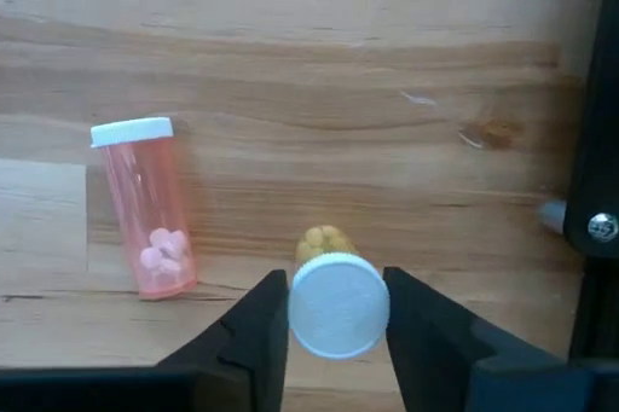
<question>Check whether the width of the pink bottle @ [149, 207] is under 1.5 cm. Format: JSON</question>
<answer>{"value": false}</answer>
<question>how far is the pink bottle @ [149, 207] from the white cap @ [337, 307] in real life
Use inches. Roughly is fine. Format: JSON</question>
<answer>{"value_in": 4}</answer>
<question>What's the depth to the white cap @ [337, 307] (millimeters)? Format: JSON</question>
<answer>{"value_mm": 95}</answer>
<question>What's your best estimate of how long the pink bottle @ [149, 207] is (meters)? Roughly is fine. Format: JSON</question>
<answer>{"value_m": 0.07}</answer>
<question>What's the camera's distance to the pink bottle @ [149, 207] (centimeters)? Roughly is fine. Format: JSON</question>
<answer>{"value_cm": 16}</answer>
